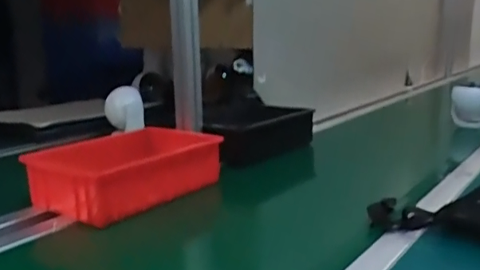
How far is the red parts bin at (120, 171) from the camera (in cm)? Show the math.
Edges: (30, 198), (219, 156)
Actual size ≈ 34.8 cm
Size in the image = sqrt((219 - 30)^2 + (198 - 156)^2) = 194 px
Focal length ≈ 510 px
Depth = focal length * actual size / size in the image = 510 * 34.8 / 194 = 91.5 cm
